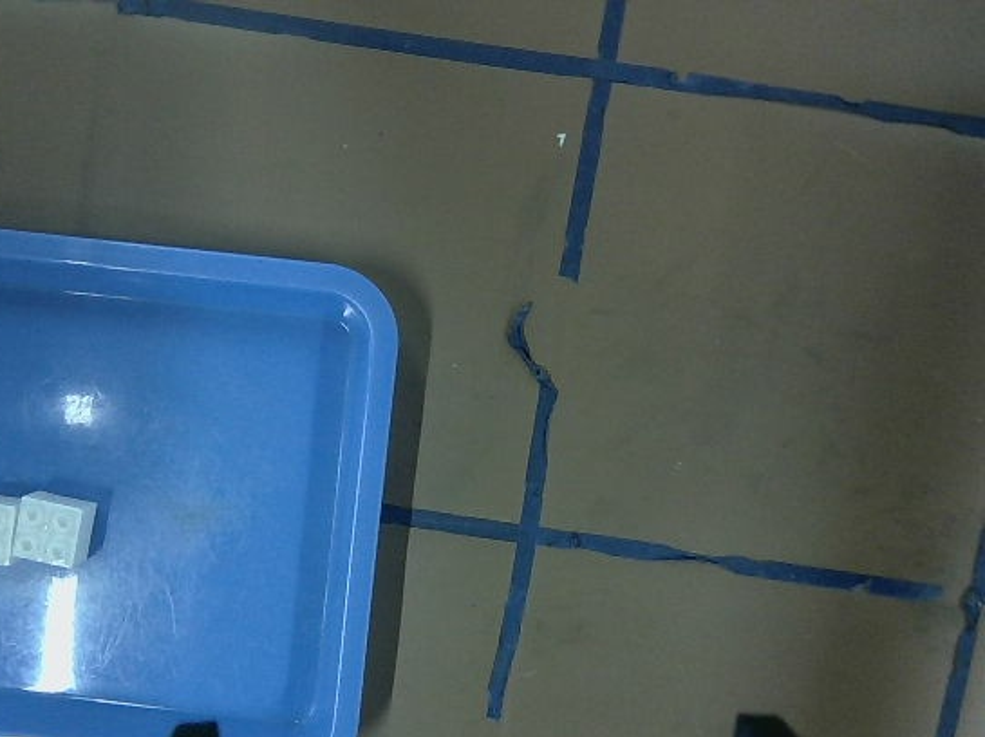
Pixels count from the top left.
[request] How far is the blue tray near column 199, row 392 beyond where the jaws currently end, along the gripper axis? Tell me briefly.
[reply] Around 11.5 inches forward.
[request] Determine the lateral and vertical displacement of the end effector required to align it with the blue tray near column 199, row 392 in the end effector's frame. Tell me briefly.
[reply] Roughly 4.9 inches left and 1.9 inches up.
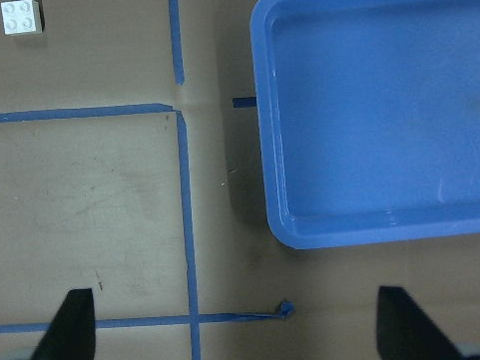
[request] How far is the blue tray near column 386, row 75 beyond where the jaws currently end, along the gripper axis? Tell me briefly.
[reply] Around 13.3 inches forward.
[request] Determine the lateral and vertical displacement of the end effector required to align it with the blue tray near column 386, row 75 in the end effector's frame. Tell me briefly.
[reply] Roughly 7.0 inches right and 2.9 inches up.
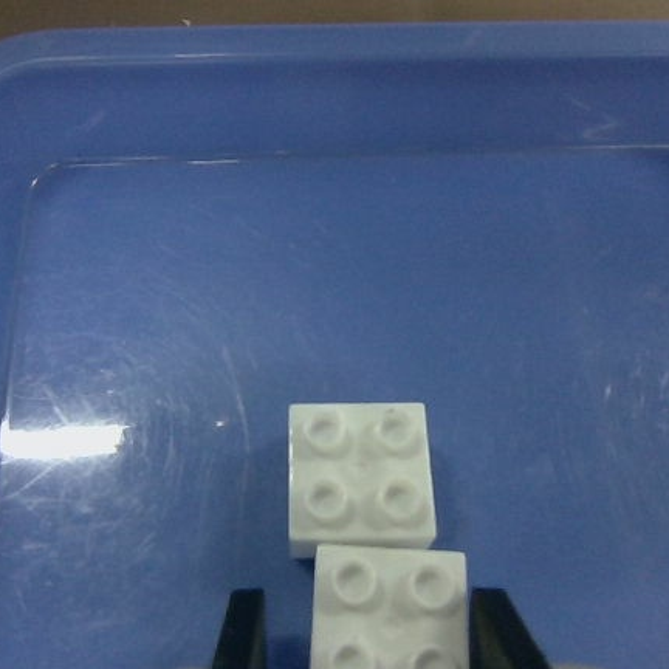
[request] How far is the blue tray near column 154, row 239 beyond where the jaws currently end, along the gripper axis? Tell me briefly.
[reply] Around 2.5 inches forward.
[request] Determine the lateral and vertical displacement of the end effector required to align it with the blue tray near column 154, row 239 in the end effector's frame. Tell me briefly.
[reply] Roughly 2.3 inches left and 3.6 inches up.
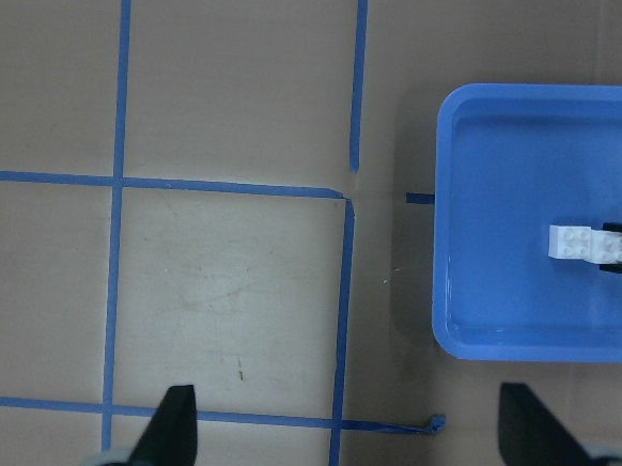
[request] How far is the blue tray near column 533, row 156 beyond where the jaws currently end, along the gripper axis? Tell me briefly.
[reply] Around 14.0 inches forward.
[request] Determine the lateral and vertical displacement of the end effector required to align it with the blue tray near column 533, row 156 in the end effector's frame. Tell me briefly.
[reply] Roughly 8.3 inches right and 2.9 inches up.
